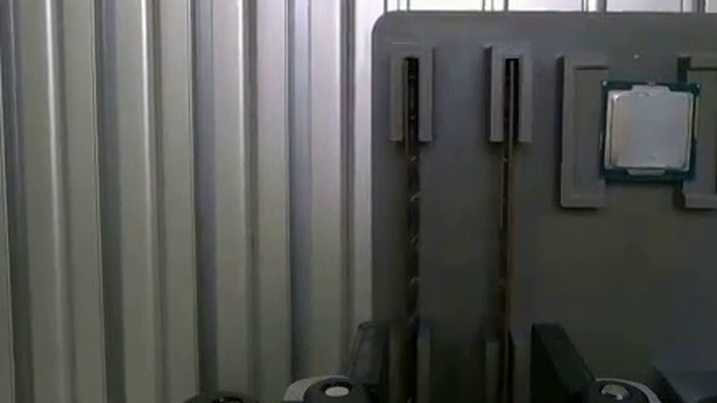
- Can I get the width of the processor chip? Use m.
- Around 0.034 m, I'd say.
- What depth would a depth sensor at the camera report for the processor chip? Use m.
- Looks like 0.238 m.
